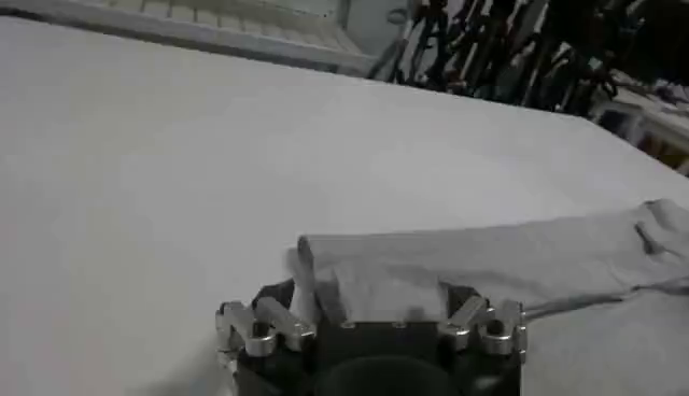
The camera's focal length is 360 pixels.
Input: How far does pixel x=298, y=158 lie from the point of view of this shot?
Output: I'd estimate 391 mm.
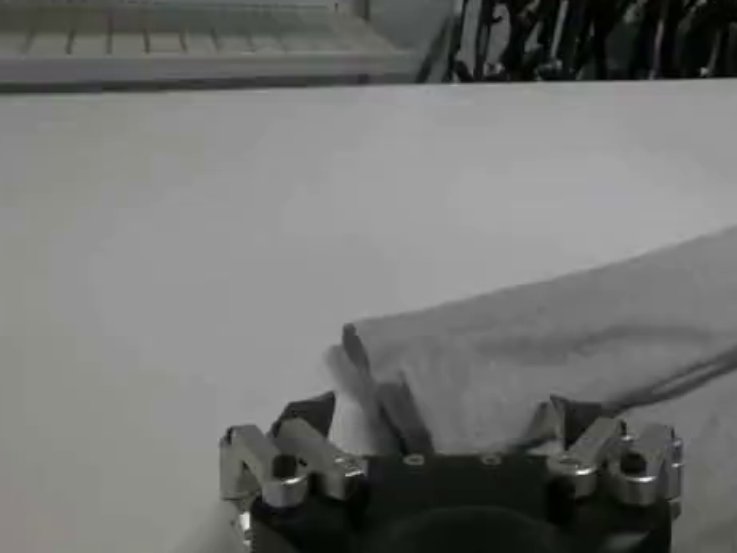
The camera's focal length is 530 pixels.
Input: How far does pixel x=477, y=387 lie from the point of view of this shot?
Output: I'd estimate 258 mm.
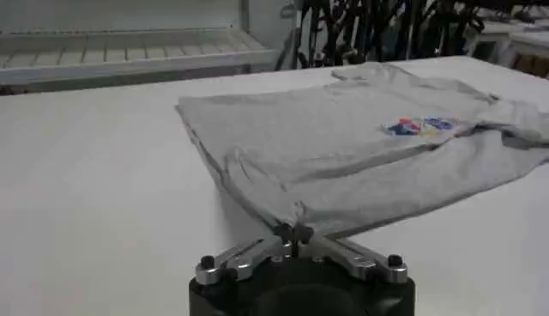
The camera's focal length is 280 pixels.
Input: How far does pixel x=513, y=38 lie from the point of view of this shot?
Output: I'd estimate 1290 mm.
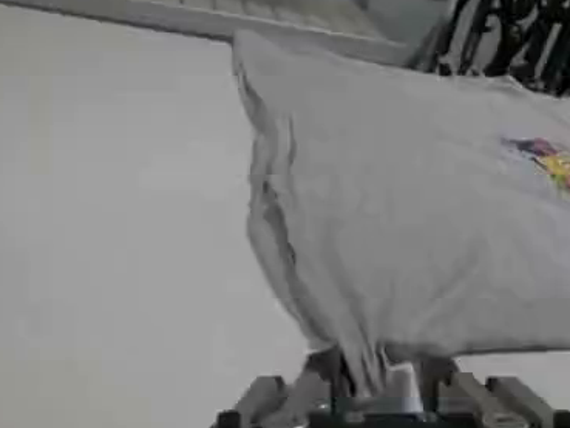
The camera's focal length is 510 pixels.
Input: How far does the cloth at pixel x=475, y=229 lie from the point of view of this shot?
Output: I'd estimate 351 mm.
